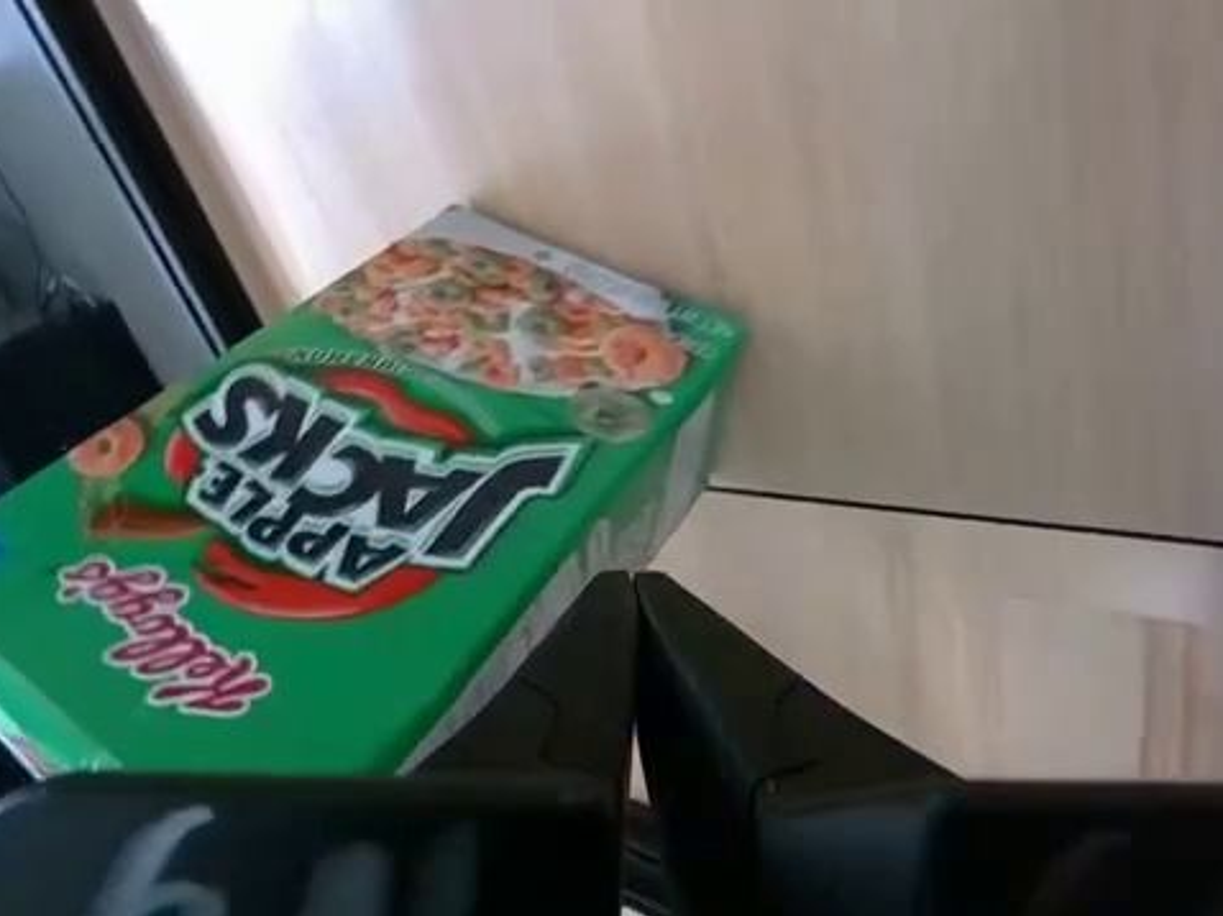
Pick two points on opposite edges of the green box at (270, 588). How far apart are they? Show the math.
True span: about 13.1 cm
Edges: (21, 750), (704, 308)
Span in pixels = sqrt((704 - 21)^2 + (750 - 308)^2) = 814 px
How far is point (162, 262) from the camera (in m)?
0.33
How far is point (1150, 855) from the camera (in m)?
0.04
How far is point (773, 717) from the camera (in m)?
0.07
